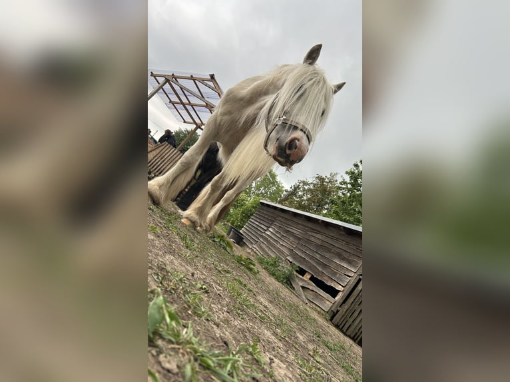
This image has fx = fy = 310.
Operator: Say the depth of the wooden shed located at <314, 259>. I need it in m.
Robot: 4.783 m, roughly.
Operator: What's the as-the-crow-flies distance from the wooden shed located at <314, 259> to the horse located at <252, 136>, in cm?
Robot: It comes to 302.7 cm.
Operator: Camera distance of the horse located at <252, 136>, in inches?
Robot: It's about 91.7 in away.
